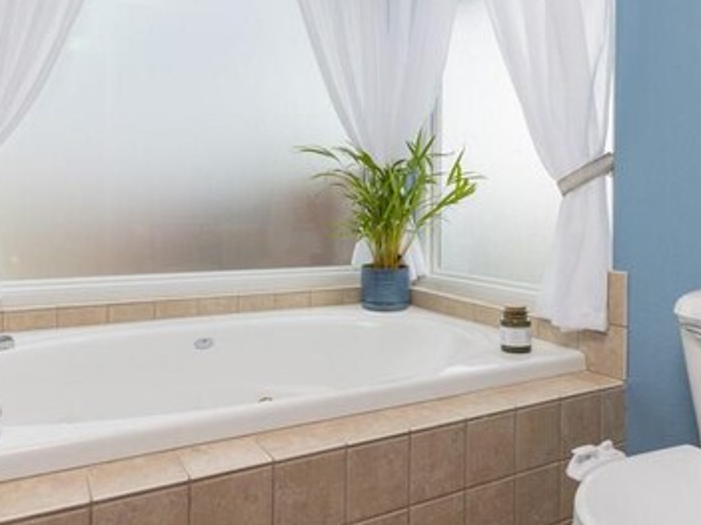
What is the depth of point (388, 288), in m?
2.55
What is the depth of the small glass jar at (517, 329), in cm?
189.4
